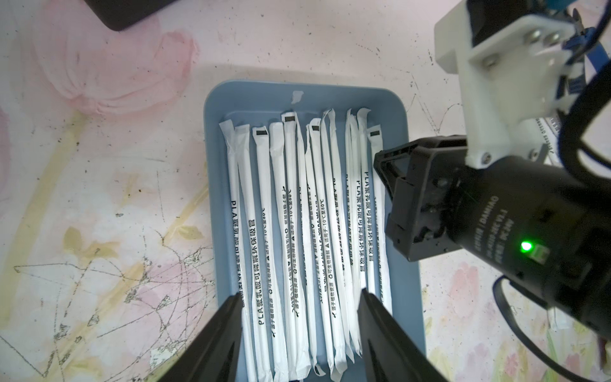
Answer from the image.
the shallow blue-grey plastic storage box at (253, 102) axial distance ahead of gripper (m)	0.142
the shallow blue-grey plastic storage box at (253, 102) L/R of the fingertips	left
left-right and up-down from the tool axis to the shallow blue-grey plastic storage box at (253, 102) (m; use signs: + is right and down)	[-0.044, -0.064]
